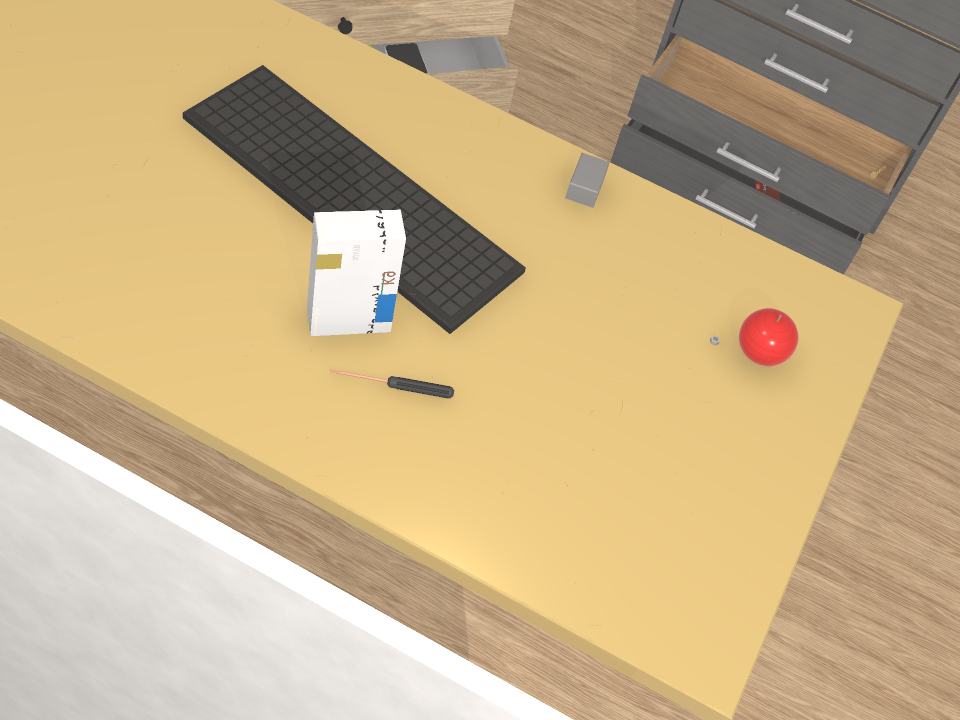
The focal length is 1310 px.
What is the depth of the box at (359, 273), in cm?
135.4
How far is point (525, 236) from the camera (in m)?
1.551
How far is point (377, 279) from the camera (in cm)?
135.8
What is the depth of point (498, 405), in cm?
140.5
